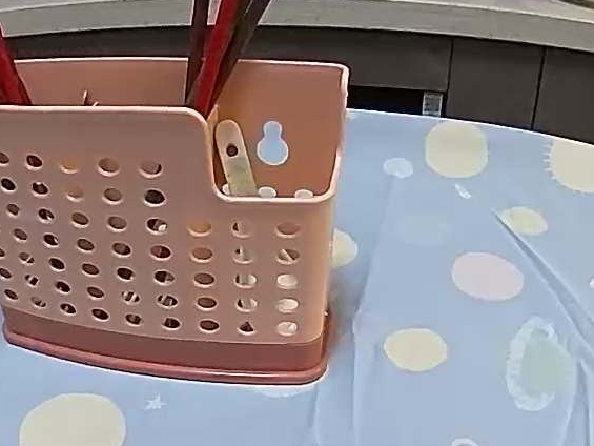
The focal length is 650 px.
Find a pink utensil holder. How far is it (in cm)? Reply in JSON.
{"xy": [120, 256], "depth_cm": 29.1}
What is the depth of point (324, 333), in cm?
32.6
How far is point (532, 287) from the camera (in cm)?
38.7
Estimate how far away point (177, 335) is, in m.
0.317
